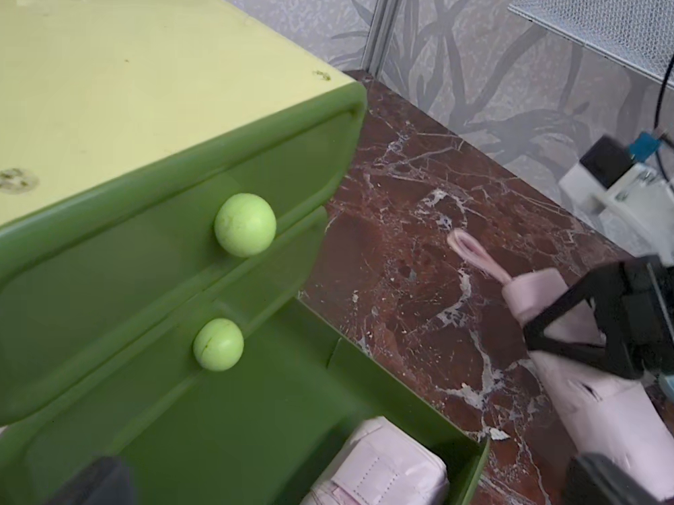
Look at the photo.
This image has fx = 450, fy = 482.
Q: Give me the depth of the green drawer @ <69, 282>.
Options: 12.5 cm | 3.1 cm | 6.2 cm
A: 12.5 cm
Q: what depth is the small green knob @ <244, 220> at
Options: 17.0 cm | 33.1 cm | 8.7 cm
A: 17.0 cm
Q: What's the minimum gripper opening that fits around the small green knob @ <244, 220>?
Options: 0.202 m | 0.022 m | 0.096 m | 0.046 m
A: 0.022 m
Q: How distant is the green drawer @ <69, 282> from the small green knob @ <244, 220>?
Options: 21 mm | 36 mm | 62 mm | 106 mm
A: 62 mm
